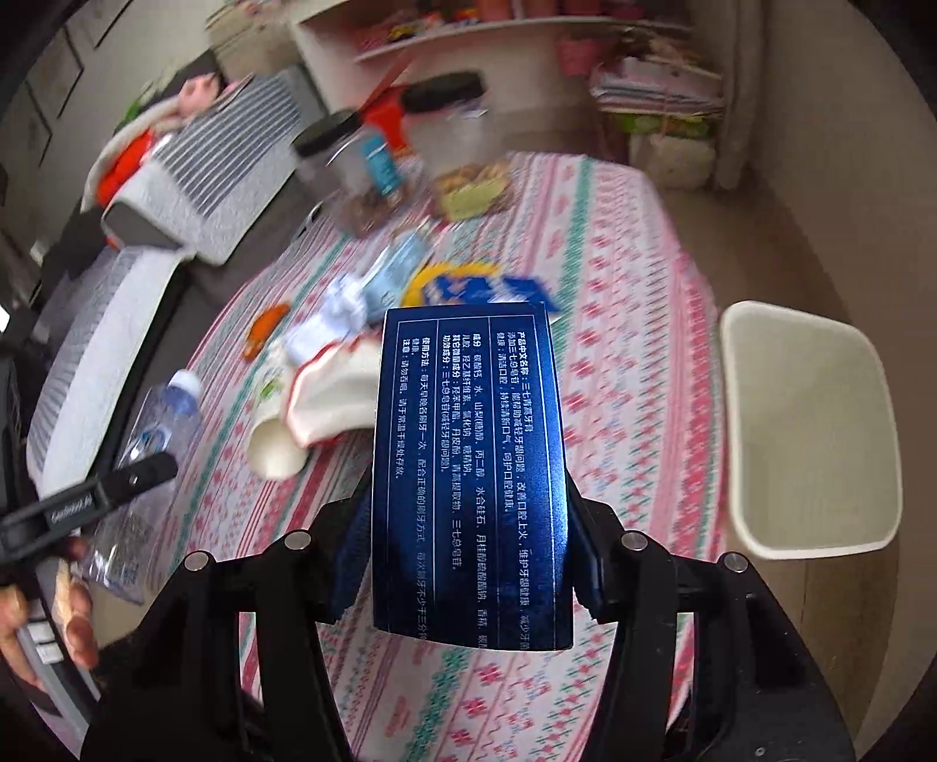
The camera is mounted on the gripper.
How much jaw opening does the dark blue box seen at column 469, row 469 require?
0.05 m
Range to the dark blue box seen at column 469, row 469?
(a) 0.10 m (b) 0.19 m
a
